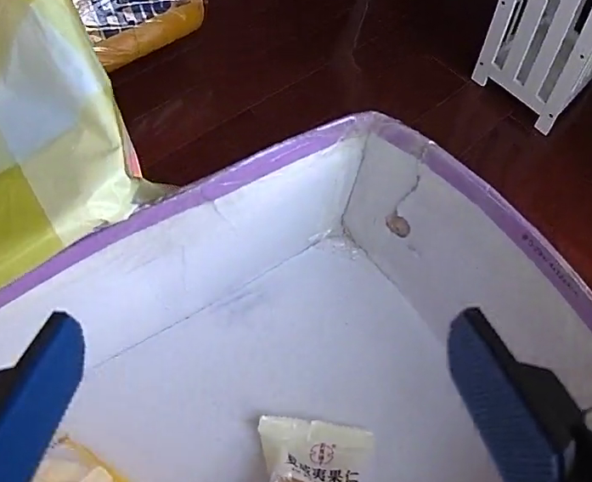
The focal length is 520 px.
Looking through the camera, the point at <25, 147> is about 8 in away.
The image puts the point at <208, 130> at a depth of 39 in.
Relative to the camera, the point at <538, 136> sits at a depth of 41 in.
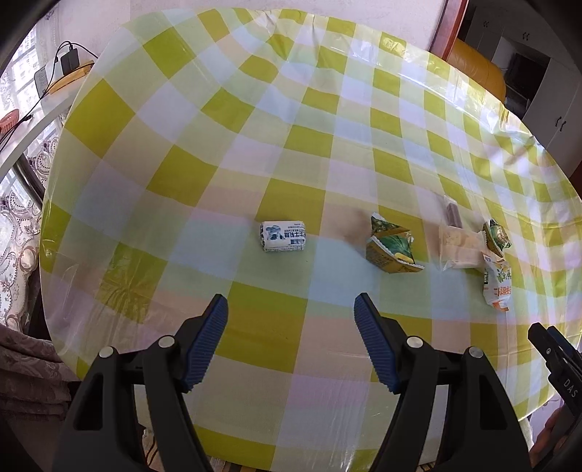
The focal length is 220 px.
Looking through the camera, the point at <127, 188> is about 6 in away.
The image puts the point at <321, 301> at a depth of 6 in.
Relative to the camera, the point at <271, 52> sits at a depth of 11 in.
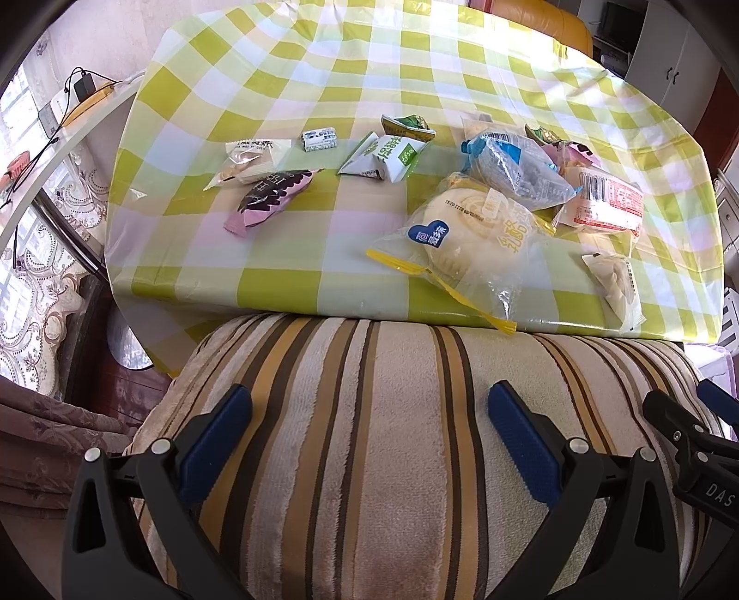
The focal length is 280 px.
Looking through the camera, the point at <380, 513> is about 3 in away.
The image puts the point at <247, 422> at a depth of 4 in.
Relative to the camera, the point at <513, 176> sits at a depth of 7 in.
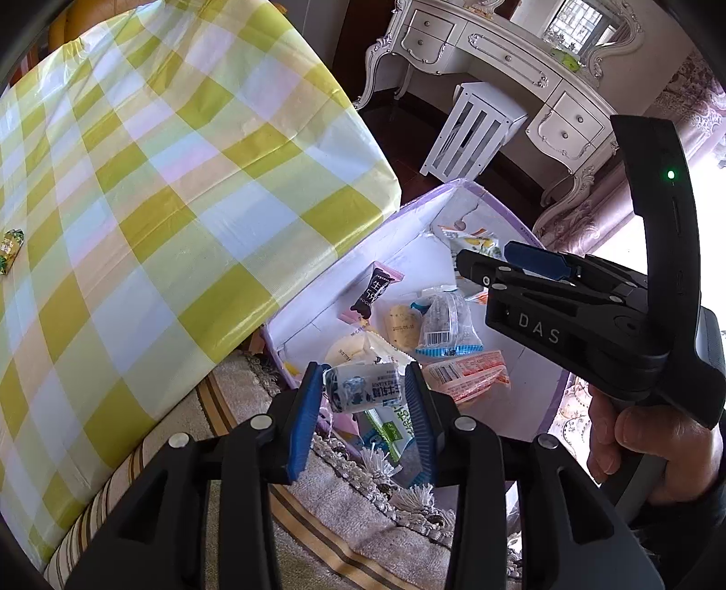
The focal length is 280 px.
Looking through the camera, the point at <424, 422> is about 3 in away.
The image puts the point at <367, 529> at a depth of 4 in.
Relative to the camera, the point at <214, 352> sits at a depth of 6 in.
